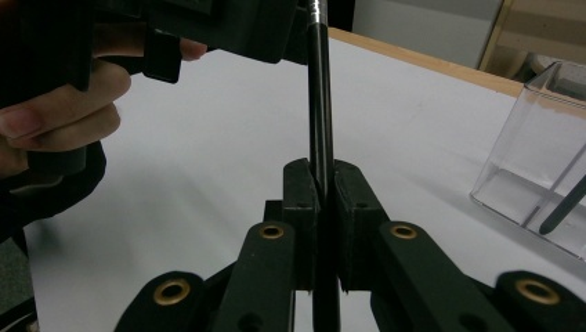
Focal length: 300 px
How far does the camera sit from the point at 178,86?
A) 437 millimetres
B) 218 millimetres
A) 437 millimetres
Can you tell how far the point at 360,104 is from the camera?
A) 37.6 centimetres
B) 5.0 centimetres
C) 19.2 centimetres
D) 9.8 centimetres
A) 37.6 centimetres
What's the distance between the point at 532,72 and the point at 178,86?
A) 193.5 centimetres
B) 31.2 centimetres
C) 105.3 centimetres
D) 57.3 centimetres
A) 193.5 centimetres
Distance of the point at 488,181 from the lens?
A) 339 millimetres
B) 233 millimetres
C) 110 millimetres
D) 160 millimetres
B) 233 millimetres
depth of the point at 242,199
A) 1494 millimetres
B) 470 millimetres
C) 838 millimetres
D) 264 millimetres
D) 264 millimetres
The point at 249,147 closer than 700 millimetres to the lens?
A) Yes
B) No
A) Yes
